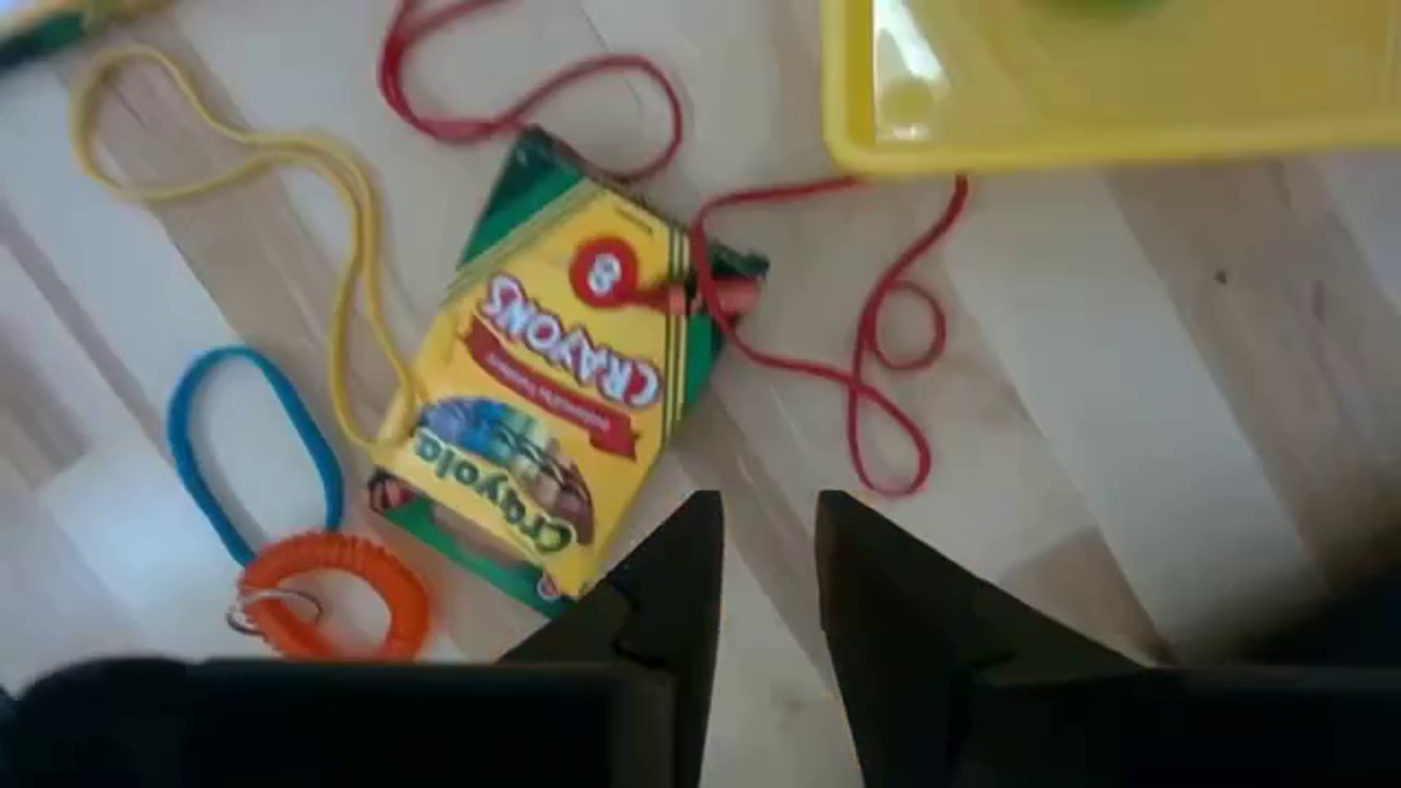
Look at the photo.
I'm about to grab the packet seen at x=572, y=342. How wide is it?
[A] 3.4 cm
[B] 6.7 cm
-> [B] 6.7 cm
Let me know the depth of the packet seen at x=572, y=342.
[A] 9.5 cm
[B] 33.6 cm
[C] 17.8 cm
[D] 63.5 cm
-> [C] 17.8 cm
